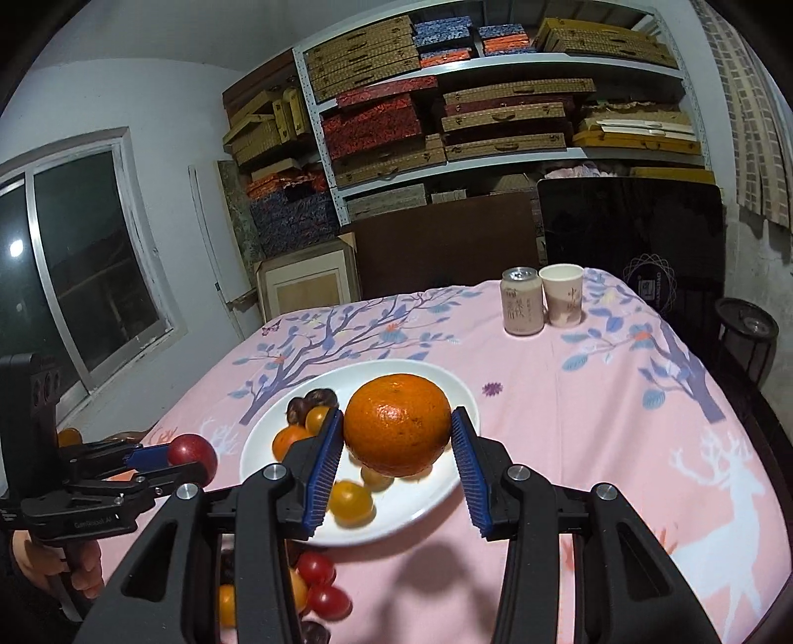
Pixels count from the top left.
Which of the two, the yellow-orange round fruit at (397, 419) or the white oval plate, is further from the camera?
The white oval plate.
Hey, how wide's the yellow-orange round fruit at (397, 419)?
0.041 m.
